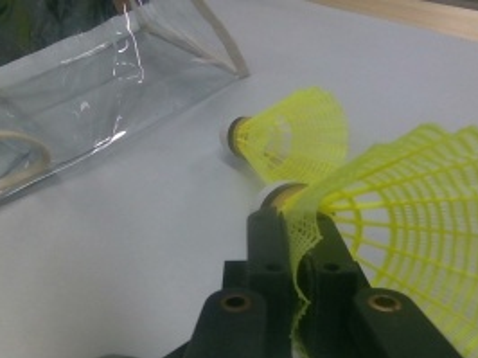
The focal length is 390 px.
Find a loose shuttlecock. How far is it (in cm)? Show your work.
Position in the image: (293, 137)
Endpoints: (248, 164), (344, 116)
Span in the image = √((344 - 248)² + (164 - 116)²) = 107 px
True span ≈ 6.3 cm
Distance from the camera = focal length · true span / span in the image = 390 · 6.3 / 107 = 23.0 cm
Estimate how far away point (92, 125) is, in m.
0.330
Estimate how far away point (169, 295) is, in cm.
20.3
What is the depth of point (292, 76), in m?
0.330
